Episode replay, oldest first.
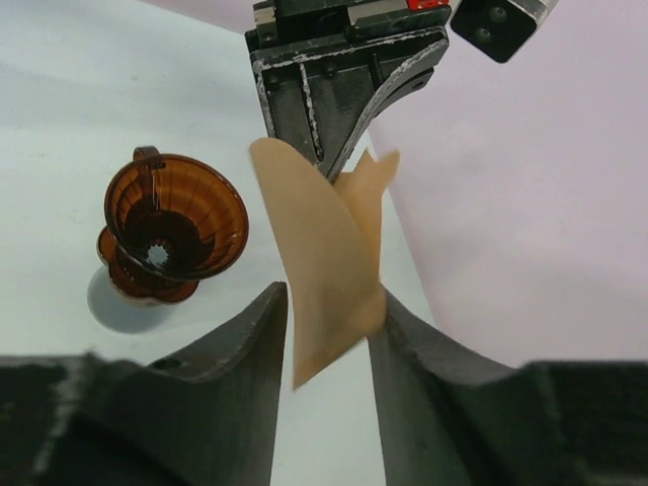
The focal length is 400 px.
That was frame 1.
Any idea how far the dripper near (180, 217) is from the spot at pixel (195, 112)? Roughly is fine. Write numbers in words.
thirty-two centimetres

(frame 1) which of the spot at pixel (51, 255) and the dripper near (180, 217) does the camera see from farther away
the spot at pixel (51, 255)

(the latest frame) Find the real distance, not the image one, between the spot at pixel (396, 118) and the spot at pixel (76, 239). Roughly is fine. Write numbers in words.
sixty centimetres

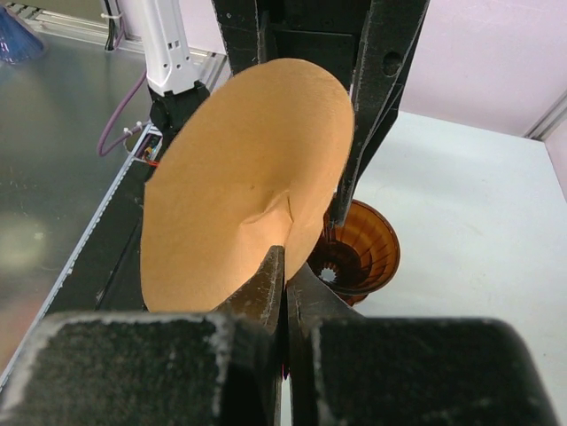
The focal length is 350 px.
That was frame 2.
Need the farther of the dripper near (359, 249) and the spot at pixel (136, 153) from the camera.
the spot at pixel (136, 153)

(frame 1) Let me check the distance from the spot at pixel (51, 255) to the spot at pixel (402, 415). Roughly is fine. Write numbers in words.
forty-six centimetres

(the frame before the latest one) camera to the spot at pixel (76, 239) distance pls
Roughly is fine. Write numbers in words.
forty-four centimetres

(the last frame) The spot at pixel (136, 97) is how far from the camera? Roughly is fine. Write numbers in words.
seventy centimetres

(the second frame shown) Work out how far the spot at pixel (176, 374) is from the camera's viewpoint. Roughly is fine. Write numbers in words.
three centimetres

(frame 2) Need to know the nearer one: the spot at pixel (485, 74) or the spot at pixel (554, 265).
the spot at pixel (554, 265)

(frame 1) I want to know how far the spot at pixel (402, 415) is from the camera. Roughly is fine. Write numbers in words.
eight centimetres

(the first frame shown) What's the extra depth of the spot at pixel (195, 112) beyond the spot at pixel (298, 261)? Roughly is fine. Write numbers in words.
forty-six centimetres

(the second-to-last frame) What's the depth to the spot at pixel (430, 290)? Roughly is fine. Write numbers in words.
seventy-three centimetres

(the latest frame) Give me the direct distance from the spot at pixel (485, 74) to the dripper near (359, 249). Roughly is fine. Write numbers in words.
sixty centimetres

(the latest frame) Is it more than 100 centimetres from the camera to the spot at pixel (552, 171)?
no

